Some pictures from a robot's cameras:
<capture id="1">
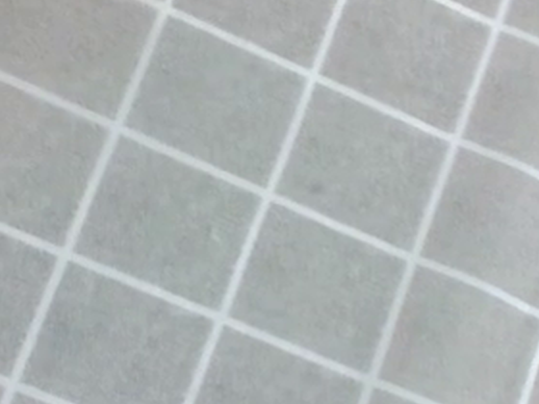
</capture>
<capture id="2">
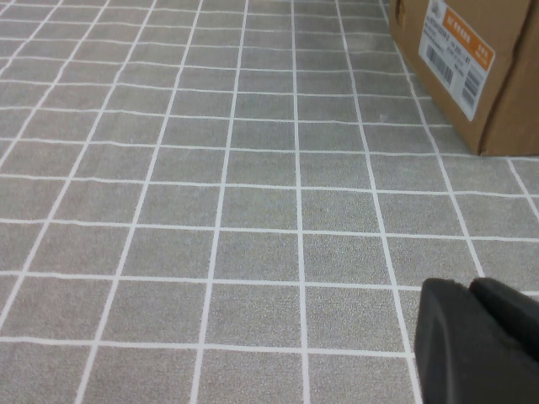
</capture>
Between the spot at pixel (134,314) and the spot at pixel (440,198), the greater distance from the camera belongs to the spot at pixel (440,198).
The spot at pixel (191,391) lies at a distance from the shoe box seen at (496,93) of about twenty-six centimetres.
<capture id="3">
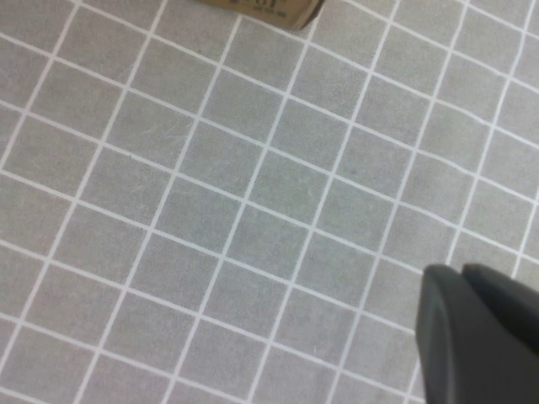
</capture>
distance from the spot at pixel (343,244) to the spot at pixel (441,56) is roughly sixteen centimetres
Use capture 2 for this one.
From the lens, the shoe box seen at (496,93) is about thirty-three centimetres away.
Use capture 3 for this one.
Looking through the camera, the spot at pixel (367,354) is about thirty-three centimetres away.
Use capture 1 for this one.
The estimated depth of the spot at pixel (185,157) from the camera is thirty-four centimetres.
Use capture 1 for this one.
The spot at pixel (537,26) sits thirty-eight centimetres from the camera.
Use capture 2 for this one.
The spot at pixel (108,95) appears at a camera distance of thirty-nine centimetres.
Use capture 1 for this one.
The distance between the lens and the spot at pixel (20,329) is thirty-two centimetres.
